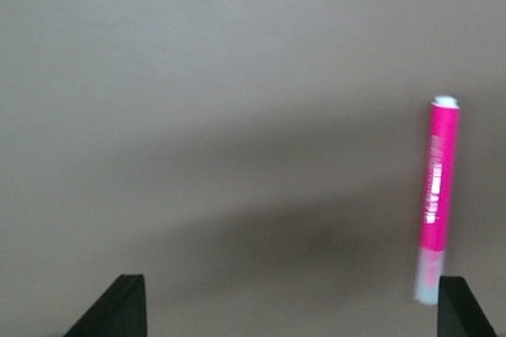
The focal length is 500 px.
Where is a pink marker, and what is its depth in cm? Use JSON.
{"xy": [444, 123], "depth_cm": 30.1}
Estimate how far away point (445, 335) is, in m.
0.140
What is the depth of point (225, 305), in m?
0.306
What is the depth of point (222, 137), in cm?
29.6
